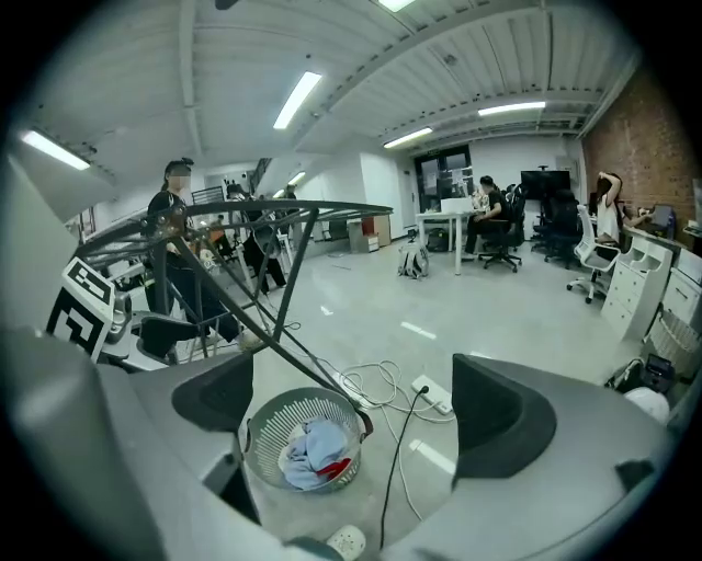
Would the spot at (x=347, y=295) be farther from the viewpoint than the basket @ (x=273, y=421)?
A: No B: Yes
B
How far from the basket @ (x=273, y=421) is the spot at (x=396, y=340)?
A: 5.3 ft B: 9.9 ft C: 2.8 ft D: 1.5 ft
C
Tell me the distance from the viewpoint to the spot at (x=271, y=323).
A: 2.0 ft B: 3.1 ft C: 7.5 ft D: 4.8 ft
D
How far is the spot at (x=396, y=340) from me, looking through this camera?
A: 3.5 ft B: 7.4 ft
A
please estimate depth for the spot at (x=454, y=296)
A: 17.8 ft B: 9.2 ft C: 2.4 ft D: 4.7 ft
D
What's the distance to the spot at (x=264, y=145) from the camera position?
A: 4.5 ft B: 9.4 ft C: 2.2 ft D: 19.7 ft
B
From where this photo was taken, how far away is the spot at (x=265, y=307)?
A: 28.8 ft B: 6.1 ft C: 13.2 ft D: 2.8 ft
B
